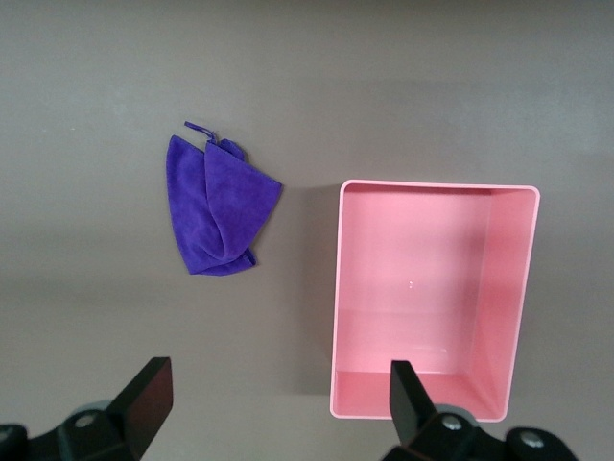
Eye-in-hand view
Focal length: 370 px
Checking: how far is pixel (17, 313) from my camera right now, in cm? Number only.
58.5
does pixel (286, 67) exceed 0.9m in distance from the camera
No.
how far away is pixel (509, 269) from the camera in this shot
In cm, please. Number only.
49.7
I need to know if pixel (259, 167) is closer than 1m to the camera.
Yes.
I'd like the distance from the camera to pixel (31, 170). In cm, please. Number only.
54.2
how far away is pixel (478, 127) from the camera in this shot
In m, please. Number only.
0.526
